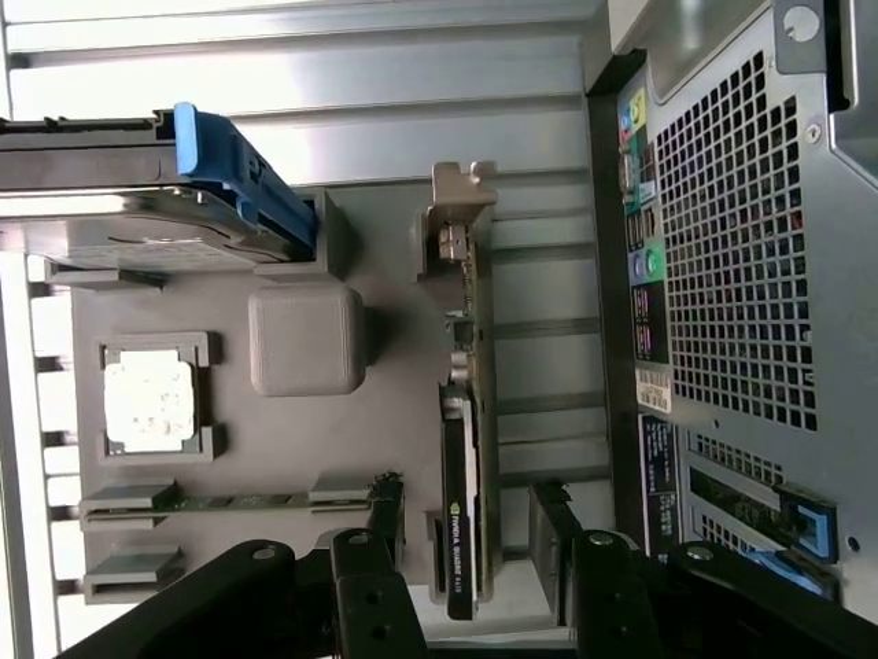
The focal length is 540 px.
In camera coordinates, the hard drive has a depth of 13.2 centimeters.
